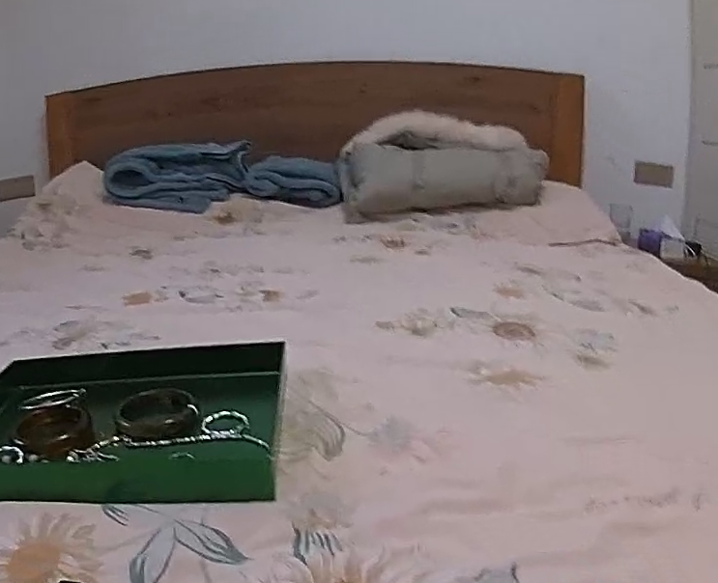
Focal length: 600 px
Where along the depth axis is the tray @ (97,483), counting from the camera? Relative to the camera, the tray @ (97,483) sits at a depth of 0.36 meters.
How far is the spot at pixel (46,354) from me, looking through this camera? Looking through the camera, the spot at pixel (46,354) is about 0.67 meters away.
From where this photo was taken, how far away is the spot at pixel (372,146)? The distance from the camera to the spot at pixel (372,146) is 1.59 meters.
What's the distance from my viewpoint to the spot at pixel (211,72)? The spot at pixel (211,72) sits 1.88 meters from the camera.
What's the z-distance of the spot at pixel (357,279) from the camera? The range from the camera to the spot at pixel (357,279) is 0.97 meters.
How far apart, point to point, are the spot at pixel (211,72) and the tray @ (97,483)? The spot at pixel (211,72) and the tray @ (97,483) are 1.78 meters apart.
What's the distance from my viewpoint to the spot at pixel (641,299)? The depth of the spot at pixel (641,299) is 0.88 meters.
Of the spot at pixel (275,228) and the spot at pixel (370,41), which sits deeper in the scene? Of the spot at pixel (275,228) and the spot at pixel (370,41), the one with the larger depth is the spot at pixel (370,41).
